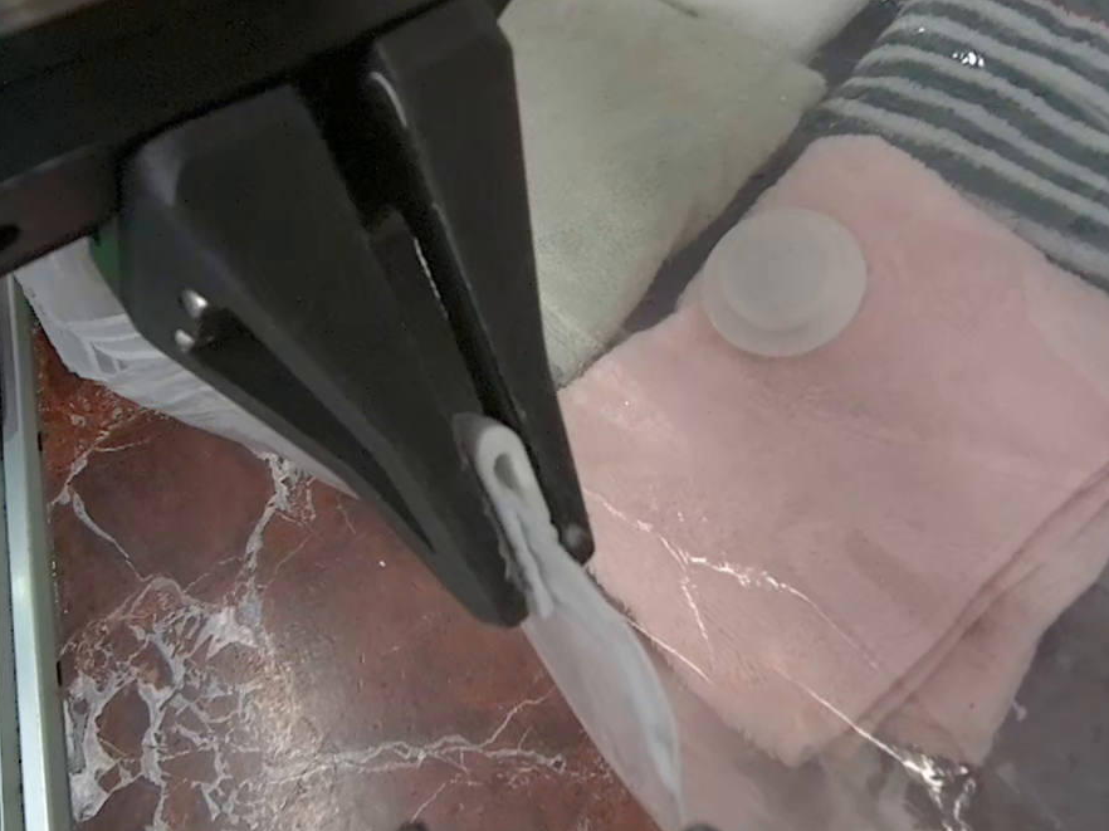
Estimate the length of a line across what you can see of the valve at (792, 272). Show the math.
Real size ≈ 5.9 cm
Edge pixels: (732, 346), (836, 220)
Size in the image = √((836 - 732)² + (346 - 220)²) = 163 px
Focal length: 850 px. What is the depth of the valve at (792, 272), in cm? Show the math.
Distance from the camera = focal length × real size / size in the image = 850 × 5.9 / 163 = 30.8 cm
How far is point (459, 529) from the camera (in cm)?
12.1
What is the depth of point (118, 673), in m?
0.326
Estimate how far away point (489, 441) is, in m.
0.122
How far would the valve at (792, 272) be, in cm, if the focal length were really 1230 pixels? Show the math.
Distance from the camera = focal length × real size / size in the image = 1230 × 5.9 / 163 = 44.5 cm
